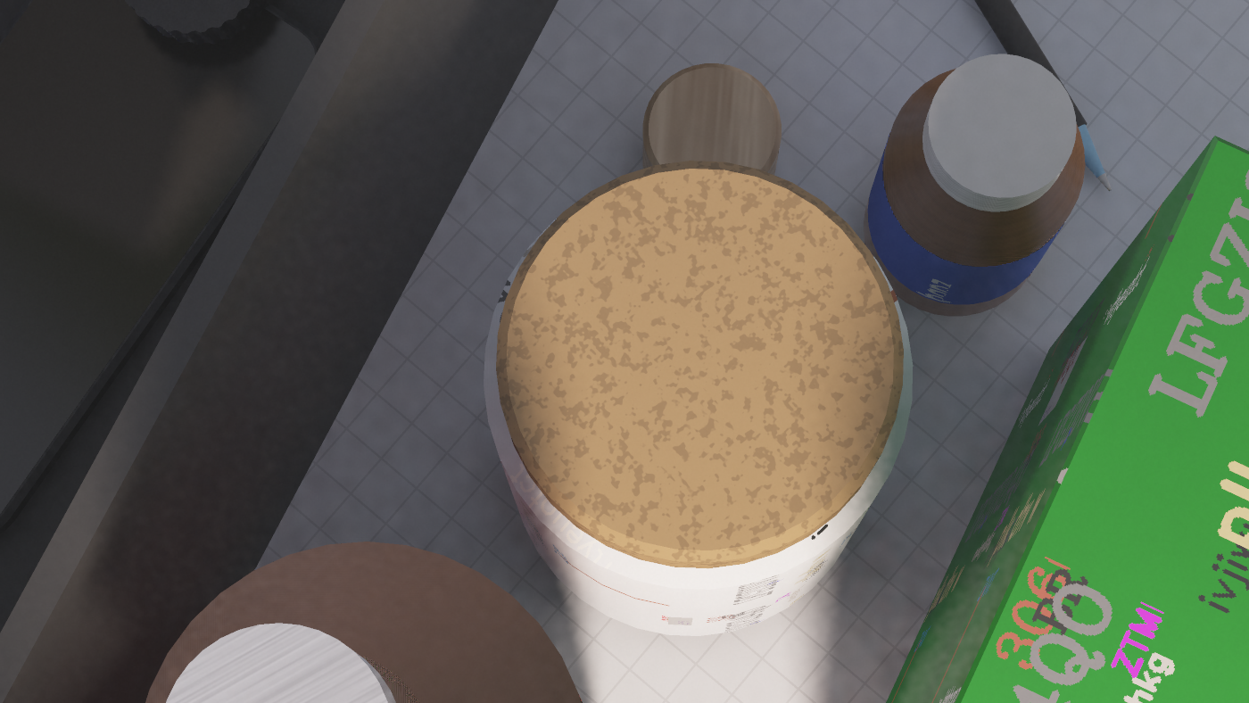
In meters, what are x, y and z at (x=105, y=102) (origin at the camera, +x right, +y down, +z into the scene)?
(-0.121, -0.058, 0.691)

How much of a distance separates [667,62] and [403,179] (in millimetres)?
99

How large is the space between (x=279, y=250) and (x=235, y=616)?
91mm

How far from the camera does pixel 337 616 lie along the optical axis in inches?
18.08

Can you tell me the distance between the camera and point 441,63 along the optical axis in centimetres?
60.7

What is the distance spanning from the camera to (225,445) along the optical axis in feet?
1.916

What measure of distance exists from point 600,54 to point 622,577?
0.178 metres

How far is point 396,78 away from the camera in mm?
572

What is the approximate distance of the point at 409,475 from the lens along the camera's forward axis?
0.687m

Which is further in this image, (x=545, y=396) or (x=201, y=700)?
(x=545, y=396)

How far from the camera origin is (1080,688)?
472 mm

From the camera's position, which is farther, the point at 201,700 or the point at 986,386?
the point at 986,386

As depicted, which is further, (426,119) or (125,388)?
(125,388)

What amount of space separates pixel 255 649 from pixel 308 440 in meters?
0.291

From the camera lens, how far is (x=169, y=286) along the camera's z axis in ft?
2.245

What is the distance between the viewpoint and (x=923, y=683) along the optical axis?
0.573 metres

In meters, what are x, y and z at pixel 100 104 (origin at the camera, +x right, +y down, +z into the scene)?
(-0.122, -0.058, 0.691)
